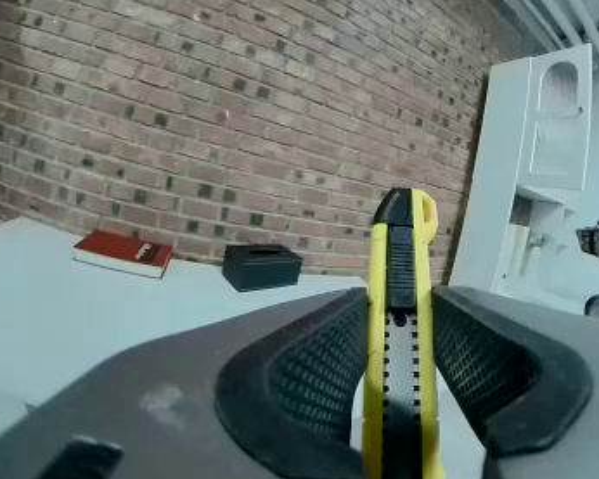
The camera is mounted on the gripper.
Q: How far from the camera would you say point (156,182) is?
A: Depth: 79.5 centimetres.
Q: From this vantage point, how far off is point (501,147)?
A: That's 86.7 centimetres.
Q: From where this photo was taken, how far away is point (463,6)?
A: Estimated at 78.2 centimetres.
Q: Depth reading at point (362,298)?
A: Estimated at 11.2 centimetres.
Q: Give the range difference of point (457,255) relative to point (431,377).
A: 101.9 centimetres behind.
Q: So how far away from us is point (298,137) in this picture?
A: It's 85.0 centimetres away.
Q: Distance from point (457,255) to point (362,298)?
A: Roughly 124.2 centimetres in a straight line.
